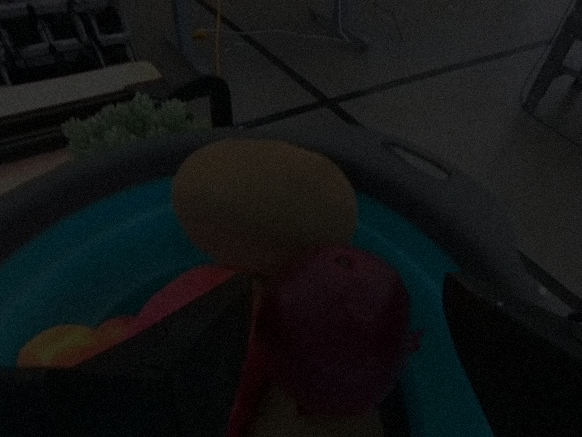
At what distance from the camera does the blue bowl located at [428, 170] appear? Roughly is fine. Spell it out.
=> Seventeen centimetres
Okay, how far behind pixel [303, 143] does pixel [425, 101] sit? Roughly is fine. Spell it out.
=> Two hundred fourteen centimetres
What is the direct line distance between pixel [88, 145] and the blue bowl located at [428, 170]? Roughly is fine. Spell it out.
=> Twenty-six centimetres
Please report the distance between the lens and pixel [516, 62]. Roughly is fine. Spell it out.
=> Two hundred seventy-six centimetres
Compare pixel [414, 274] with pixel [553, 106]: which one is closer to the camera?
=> Pixel [414, 274]
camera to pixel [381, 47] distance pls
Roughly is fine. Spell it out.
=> Two hundred eighty centimetres
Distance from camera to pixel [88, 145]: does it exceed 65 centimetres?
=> No
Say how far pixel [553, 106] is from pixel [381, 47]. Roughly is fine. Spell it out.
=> One hundred twenty-one centimetres
